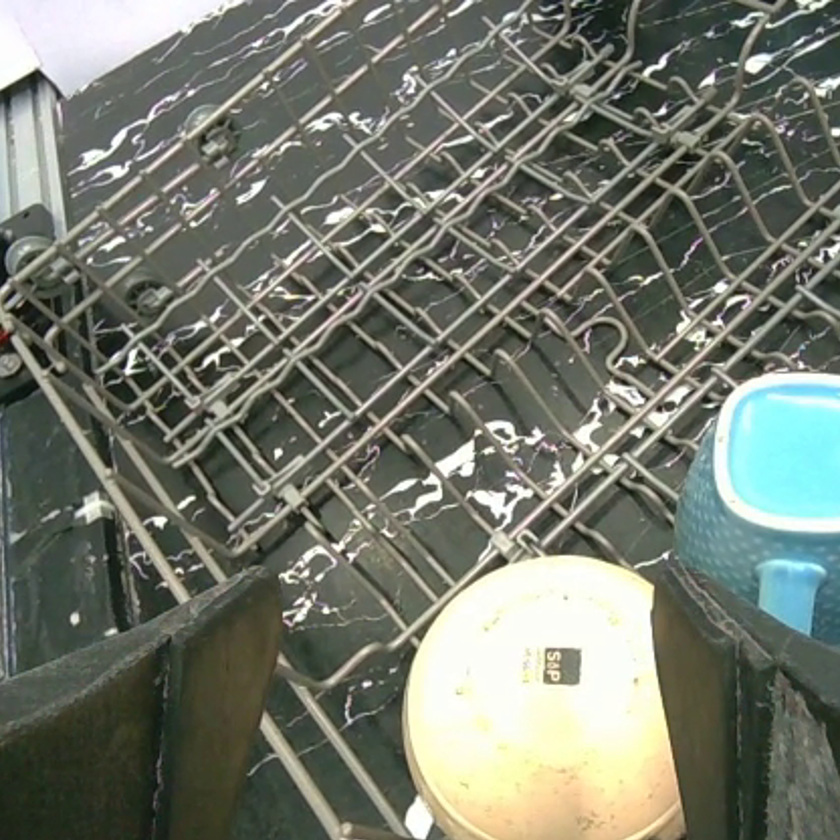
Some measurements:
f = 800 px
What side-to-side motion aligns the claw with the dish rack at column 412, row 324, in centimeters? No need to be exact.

4 cm to the left.

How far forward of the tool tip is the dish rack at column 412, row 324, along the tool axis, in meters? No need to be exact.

0.26 m.

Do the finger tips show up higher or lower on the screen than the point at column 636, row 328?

Lower.

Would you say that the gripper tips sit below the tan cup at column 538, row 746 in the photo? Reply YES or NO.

NO.

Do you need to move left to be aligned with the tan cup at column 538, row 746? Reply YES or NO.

NO.

